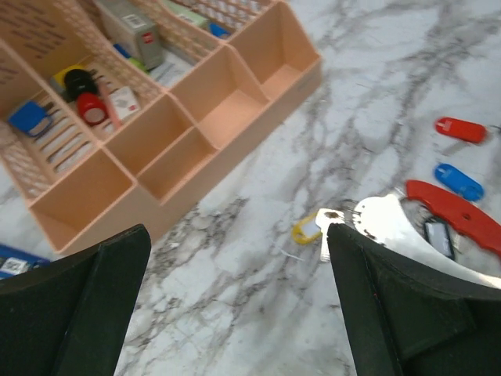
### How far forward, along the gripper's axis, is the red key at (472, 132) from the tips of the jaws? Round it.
About 0.16m along the axis.

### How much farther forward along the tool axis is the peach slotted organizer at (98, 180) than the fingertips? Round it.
Something like 0.12m.

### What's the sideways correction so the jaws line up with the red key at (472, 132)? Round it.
Roughly 0.23m right.

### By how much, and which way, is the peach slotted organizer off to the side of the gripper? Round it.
Should be 0.14m left.

